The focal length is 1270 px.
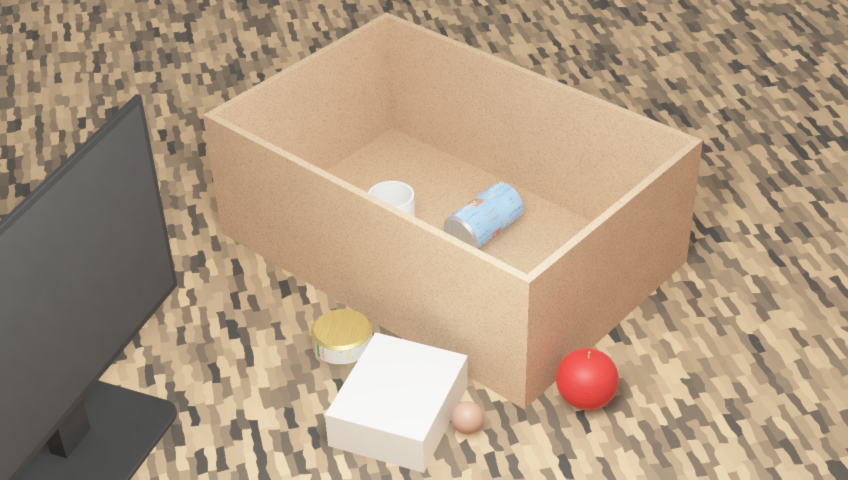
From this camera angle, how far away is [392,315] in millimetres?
1783

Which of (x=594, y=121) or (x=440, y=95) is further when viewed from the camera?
(x=440, y=95)

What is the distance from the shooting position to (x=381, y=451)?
63.11 inches

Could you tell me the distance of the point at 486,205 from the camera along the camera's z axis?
6.308 ft

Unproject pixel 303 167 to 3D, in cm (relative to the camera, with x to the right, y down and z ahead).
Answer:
(-16.6, -10.0, 175.0)

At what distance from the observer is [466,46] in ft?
6.554

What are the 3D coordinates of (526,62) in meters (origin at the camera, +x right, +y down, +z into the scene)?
(0.193, -0.334, 2.384)

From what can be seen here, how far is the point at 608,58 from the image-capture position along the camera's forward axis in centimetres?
238.8

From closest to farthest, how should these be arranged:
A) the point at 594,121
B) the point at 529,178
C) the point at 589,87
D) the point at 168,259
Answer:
the point at 168,259 → the point at 594,121 → the point at 529,178 → the point at 589,87

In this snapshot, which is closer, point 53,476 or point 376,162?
point 53,476

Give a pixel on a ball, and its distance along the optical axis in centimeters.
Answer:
(467, 417), 162.0 centimeters

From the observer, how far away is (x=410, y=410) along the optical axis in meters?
1.602

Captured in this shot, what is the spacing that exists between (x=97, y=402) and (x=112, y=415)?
0.035 meters

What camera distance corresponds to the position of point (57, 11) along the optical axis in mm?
2589

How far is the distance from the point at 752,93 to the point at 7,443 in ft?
4.705

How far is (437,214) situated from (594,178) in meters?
0.257

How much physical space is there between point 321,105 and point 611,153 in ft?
1.567

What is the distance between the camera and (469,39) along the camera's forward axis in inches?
96.75
